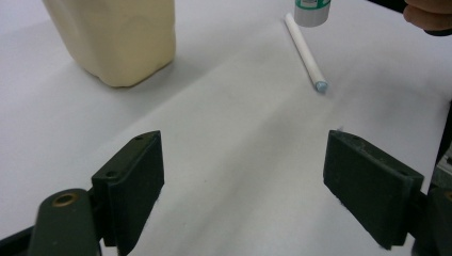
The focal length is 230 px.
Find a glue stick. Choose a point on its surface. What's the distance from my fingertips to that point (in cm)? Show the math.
Where the fingertips would meet: pixel (247, 141), depth: about 11.2 cm
Glue stick: pixel (309, 18), depth: about 16.4 cm
Forward = object depth - fingertip depth = 16.4 - 11.2 = 5.2 cm
Right of the fingertips: about 5.0 cm
Down from the fingertips: about -8.4 cm
Total distance = sqrt(forward^2 + right^2 + down^2) = sqrt(5.2^2 + 5.0^2 + (-8.4)^2) = 11.1 cm
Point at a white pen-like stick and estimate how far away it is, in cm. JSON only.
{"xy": [321, 84], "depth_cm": 24.6}
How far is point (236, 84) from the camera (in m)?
0.24
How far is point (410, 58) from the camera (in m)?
0.32
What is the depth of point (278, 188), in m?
0.18
